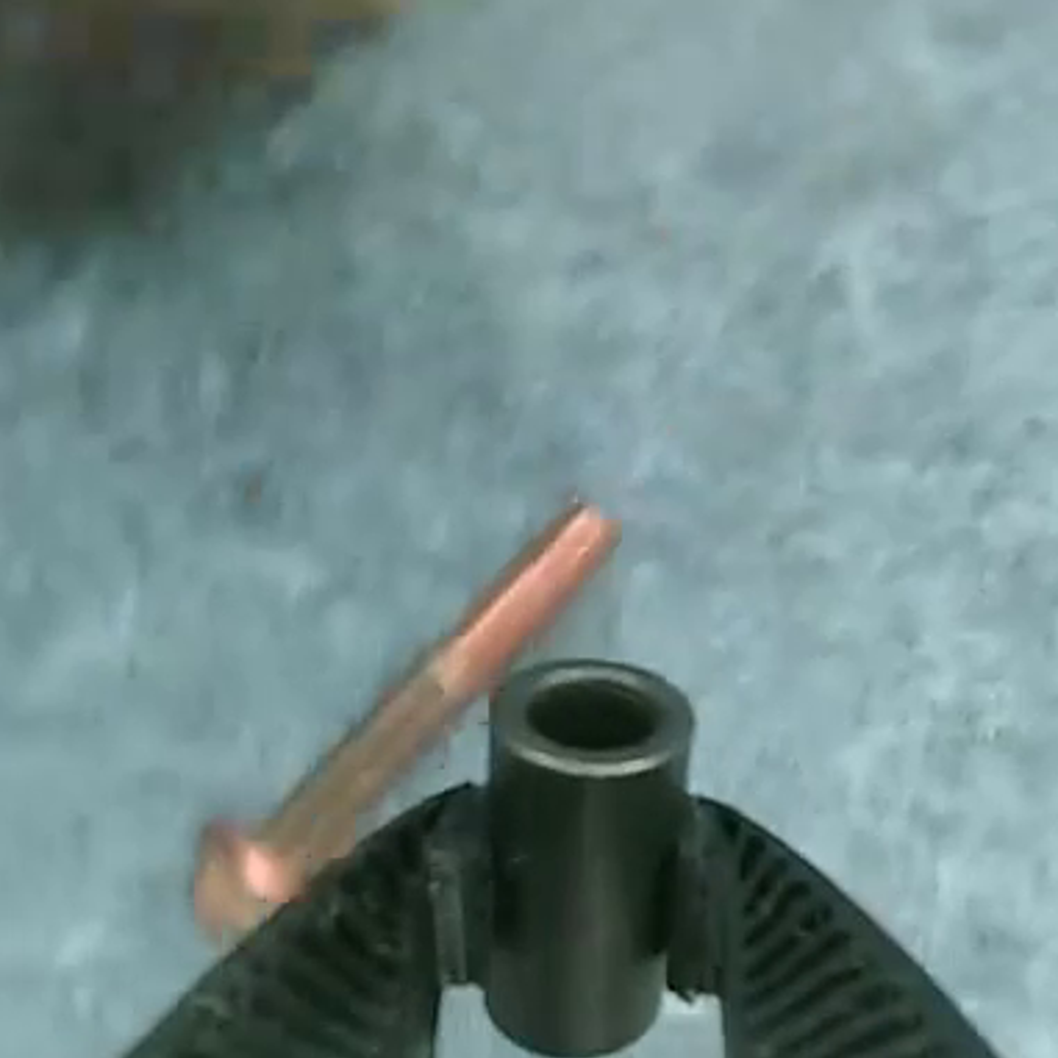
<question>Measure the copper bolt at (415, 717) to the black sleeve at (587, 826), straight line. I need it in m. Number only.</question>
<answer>0.065</answer>
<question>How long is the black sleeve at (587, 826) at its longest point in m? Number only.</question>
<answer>0.037</answer>
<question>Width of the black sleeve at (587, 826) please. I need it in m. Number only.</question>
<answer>0.017</answer>
